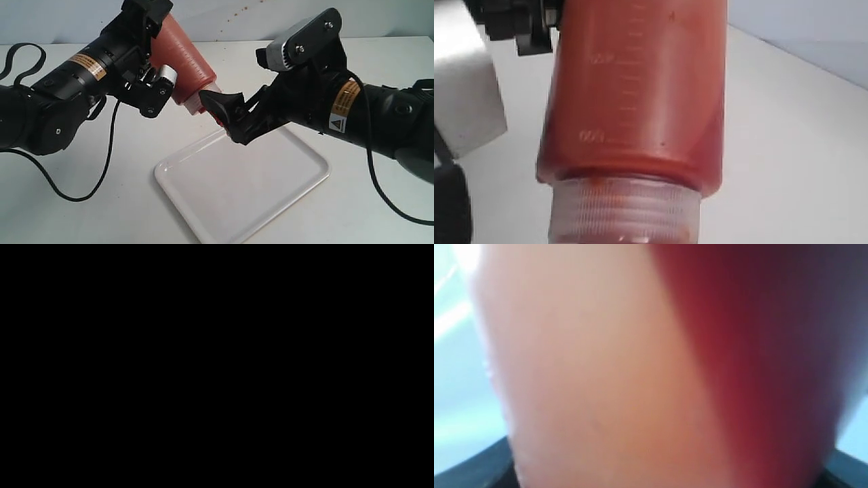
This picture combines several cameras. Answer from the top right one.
**Report the bottle near (642,56)'s offset above or below the gripper's aim line in the end effector's frame.**
2.9 cm up

**What's the approach distance from the fingertips to the bottle near (642,56)?**
4.1 cm

